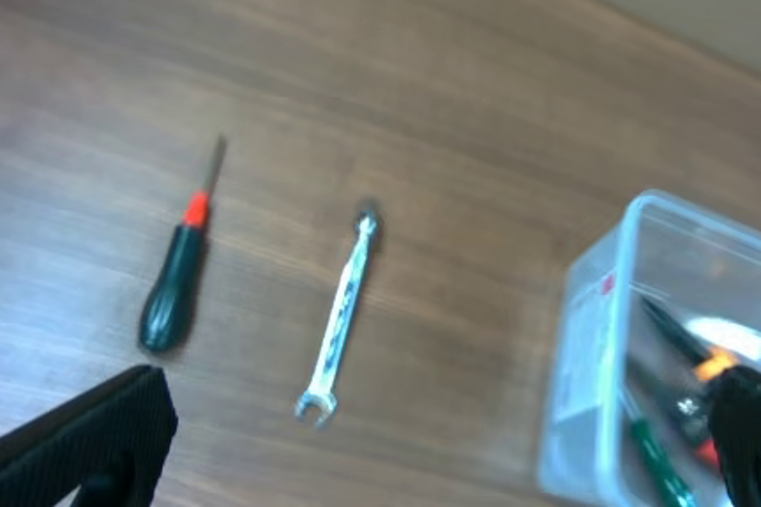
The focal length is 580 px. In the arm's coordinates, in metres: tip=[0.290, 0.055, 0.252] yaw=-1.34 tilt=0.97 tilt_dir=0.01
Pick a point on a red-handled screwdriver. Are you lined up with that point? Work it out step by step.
Red-handled screwdriver: at (168, 310)
Where the gripper would land if it went straight down: (297, 459)
Error right in the image ~ -0.080 m
Error up in the image ~ 0.073 m
Image right, in the arm's axes = (cos(yaw), sin(yaw)) = (cos(-1.34), sin(-1.34)) = (0.229, -0.973)
Image up, in the arm's axes = (-sin(yaw), cos(yaw)) = (0.973, 0.229)
Move = error right * image right + error up * image up = -0.080 * (0.229, -0.973) + 0.073 * (0.973, 0.229) = (0.053, 0.095) m
Goal = tip + move = (0.290, 0.055) + (0.053, 0.095) = (0.343, 0.150) m
Length of the move = sqrt(0.053**2 + 0.095**2) = 0.109 m
Lined up (within 0.02 m)? 0.109 >= 0.02, so no
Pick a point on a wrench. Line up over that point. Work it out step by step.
Wrench: at (316, 398)
Where the gripper would land if it went straight down: (297, 459)
Error right in the image ~ 0.007 m
Error up in the image ~ 0.033 m
Image right, in the arm's axes = (cos(yaw), sin(yaw)) = (cos(-1.34), sin(-1.34)) = (0.229, -0.973)
Image up, in the arm's axes = (-sin(yaw), cos(yaw)) = (0.973, 0.229)
Move = error right * image right + error up * image up = 0.007 * (0.229, -0.973) + 0.033 * (0.973, 0.229) = (0.034, 0.001) m
Goal = tip + move = (0.290, 0.055) + (0.034, 0.001) = (0.324, 0.056) m
Length of the move = sqrt(0.034**2 + 0.001**2) = 0.034 m
Lined up to begin with (within 0.02 m)? 0.034 >= 0.02, so no
